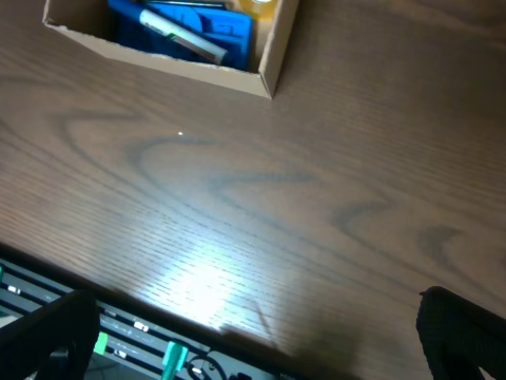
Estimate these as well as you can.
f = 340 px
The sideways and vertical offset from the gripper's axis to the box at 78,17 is 164 millimeters left and 85 millimeters up.
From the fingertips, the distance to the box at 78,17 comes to 333 millimeters.
